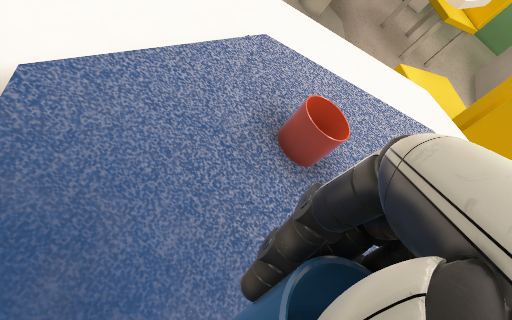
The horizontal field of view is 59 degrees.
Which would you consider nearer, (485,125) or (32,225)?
(32,225)

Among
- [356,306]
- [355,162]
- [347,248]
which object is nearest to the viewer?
[356,306]

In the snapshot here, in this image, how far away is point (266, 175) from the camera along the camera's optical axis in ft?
1.877

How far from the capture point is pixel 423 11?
14.059 ft

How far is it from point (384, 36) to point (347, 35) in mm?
518

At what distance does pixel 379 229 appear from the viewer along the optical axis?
0.223 m

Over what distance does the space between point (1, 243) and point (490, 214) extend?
14.18 inches

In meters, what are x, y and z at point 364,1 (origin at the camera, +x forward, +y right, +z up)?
(3.509, 0.839, 1.225)

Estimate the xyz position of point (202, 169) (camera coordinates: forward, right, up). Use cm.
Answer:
(51.7, -6.1, -1.1)

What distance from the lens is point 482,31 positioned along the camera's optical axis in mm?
4851

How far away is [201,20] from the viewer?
2.438ft

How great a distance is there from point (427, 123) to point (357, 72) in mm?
209

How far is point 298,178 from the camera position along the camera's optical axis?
605 millimetres

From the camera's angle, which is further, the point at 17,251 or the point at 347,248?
the point at 17,251

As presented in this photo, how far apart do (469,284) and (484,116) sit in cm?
188.7

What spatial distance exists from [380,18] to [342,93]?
2.976 meters

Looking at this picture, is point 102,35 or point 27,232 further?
point 102,35

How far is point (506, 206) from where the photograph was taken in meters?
0.101

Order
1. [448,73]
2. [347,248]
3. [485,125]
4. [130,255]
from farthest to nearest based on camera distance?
[448,73] → [485,125] → [130,255] → [347,248]

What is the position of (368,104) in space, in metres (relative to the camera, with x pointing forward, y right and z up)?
(0.839, 0.208, 0.103)

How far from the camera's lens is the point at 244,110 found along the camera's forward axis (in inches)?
24.42

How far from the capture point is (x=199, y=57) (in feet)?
2.064

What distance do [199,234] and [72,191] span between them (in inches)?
5.11
